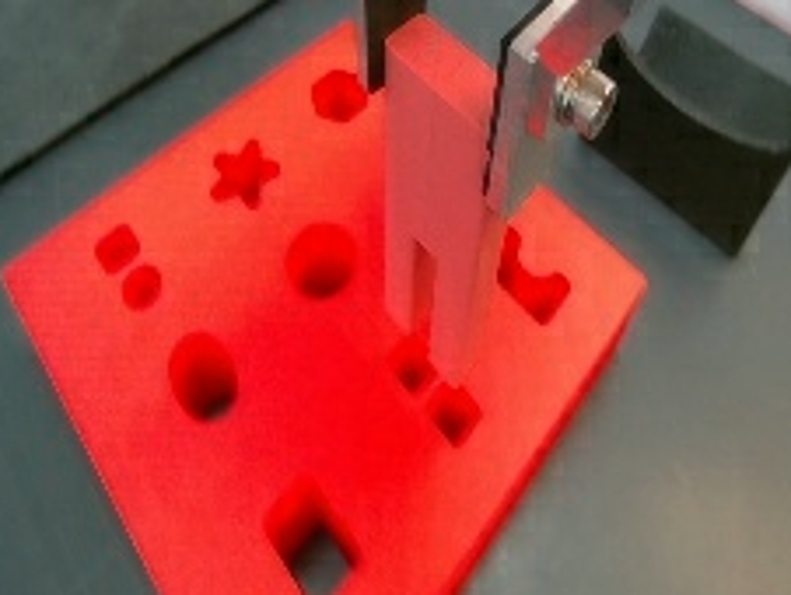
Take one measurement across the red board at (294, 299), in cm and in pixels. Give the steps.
True size ≈ 22.9 cm
Opposite edges: (179, 140), (477, 550)
Apparent size = √((477 − 179)² + (550 − 140)²) = 507 px
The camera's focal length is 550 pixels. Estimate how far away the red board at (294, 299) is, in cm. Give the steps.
Depth = focal length × true size / apparent size = 550 × 22.9 / 507 = 24.8 cm
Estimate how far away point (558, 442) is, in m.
0.286
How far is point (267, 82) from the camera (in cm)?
34.0
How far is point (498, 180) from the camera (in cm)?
12.9
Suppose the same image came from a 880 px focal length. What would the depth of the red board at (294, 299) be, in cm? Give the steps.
Depth = focal length × true size / apparent size = 880 × 22.9 / 507 = 39.7 cm
